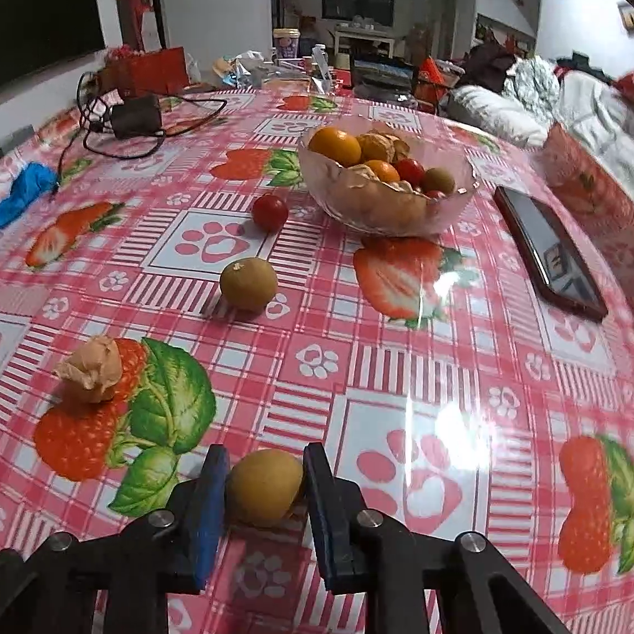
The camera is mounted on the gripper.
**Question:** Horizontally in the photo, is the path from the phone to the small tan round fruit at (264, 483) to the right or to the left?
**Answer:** left

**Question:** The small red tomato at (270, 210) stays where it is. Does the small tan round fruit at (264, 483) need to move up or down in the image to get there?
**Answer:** up

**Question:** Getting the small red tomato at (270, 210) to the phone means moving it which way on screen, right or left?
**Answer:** right

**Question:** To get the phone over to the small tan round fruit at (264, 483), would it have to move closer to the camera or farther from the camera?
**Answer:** closer

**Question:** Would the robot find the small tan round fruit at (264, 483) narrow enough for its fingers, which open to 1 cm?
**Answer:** No

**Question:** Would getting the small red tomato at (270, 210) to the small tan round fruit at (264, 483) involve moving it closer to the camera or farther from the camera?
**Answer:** closer

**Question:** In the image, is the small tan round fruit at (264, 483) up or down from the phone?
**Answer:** down

